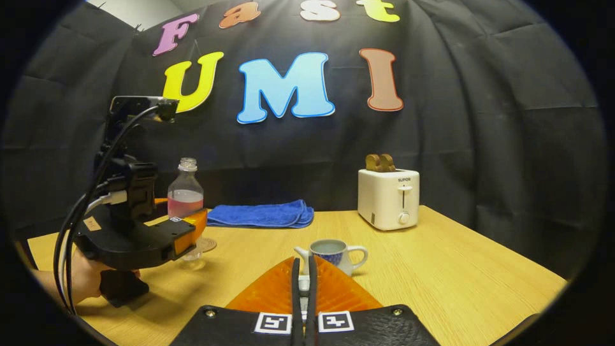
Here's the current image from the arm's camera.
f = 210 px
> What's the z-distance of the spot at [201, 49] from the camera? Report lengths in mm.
671 millimetres
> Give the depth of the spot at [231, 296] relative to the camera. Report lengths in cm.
23.3 centimetres
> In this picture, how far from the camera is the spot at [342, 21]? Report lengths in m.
0.657 metres
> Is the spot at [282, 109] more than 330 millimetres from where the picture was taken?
yes
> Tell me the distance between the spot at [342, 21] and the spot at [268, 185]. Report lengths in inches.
34.4 inches
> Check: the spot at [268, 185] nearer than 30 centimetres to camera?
no
